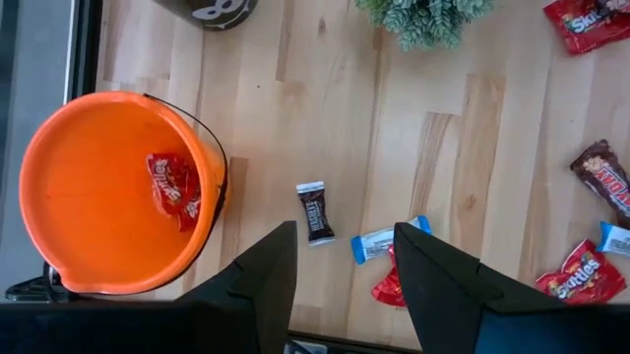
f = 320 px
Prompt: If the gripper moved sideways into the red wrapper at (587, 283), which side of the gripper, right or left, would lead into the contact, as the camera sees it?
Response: right

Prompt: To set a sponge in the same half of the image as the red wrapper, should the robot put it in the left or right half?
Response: right

